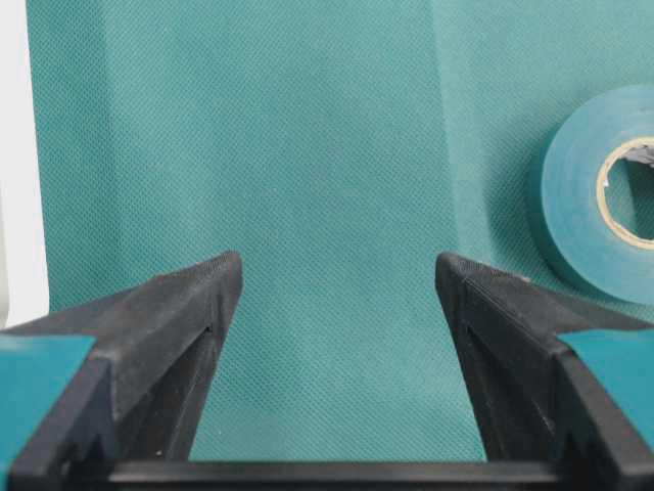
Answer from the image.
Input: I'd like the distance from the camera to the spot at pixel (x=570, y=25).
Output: Roughly 9.2 in
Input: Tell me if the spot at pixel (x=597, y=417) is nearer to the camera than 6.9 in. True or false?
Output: True
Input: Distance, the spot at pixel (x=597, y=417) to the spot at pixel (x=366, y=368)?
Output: Roughly 5.4 in
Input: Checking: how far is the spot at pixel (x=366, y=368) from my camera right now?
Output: Roughly 8.7 in
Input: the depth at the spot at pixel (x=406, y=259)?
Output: Roughly 8.9 in
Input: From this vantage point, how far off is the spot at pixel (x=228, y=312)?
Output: Roughly 6.2 in
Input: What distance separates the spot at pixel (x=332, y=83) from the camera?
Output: Roughly 9.1 in
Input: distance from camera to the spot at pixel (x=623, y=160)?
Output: Roughly 9.0 in
